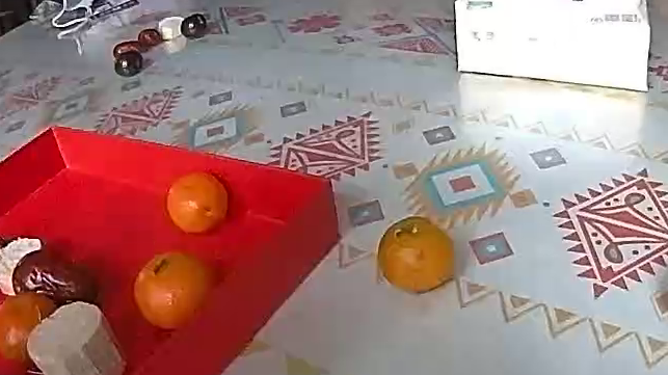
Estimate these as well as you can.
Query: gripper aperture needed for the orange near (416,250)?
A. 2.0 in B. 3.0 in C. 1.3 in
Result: C
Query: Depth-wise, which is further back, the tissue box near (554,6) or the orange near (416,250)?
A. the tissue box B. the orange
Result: A
